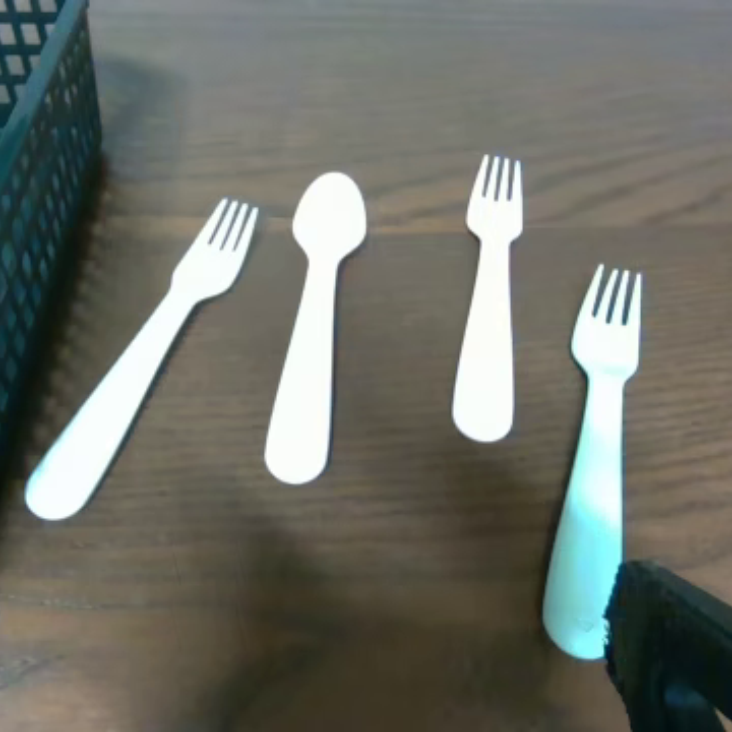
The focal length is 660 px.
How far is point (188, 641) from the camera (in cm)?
20.1
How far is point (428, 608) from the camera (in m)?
0.207
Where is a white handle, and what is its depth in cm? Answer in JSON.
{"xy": [588, 539], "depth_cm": 21.8}
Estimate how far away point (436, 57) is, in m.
0.409
